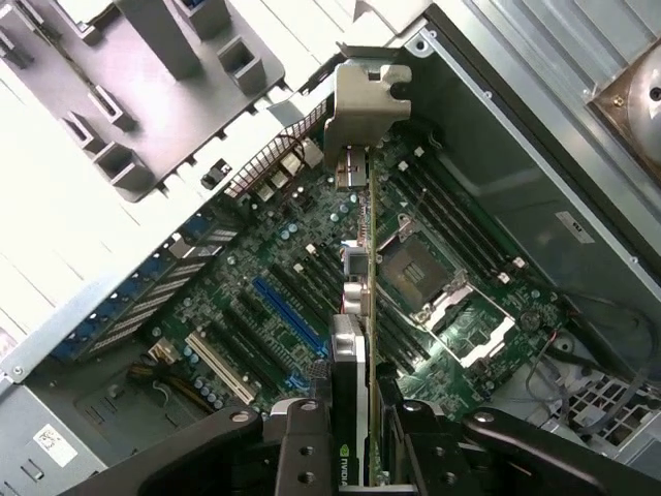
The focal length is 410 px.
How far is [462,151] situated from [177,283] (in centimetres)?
27.2

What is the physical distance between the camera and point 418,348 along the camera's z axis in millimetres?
396

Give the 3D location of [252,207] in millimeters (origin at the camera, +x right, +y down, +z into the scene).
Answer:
(-73, -43, 385)

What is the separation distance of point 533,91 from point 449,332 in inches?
10.46

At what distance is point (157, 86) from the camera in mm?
402

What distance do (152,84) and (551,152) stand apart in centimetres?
36.4

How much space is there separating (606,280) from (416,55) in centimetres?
21.7

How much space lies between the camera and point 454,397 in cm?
40.1

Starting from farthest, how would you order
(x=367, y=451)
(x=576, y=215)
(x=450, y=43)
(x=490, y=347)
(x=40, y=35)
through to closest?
(x=40, y=35), (x=490, y=347), (x=576, y=215), (x=450, y=43), (x=367, y=451)

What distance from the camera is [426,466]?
79 mm

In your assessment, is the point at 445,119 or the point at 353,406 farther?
the point at 445,119

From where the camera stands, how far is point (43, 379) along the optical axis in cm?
25.9

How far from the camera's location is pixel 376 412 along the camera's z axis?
5.28 inches

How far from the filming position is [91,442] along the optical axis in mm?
254

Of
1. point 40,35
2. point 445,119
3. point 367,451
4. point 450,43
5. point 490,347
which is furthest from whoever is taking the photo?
point 40,35

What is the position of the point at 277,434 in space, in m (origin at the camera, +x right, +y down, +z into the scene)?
(-0.013, 0.046, 0.102)

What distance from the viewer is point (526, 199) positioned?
32.0cm

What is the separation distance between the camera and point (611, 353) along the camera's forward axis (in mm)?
400

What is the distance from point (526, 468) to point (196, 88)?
0.418m

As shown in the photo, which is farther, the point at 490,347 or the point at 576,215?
the point at 490,347

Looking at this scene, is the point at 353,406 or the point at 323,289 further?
the point at 323,289

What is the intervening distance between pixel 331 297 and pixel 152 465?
12.37 inches

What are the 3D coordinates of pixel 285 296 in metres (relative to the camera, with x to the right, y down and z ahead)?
(-0.042, 0.041, 0.393)
